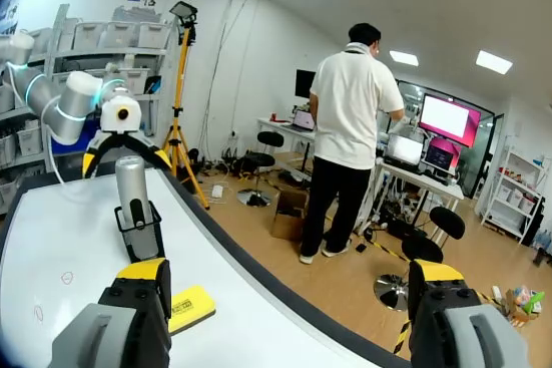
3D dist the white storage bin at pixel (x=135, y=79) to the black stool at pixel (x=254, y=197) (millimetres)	1650
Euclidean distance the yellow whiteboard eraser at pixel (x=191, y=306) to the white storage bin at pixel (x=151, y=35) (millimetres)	2069
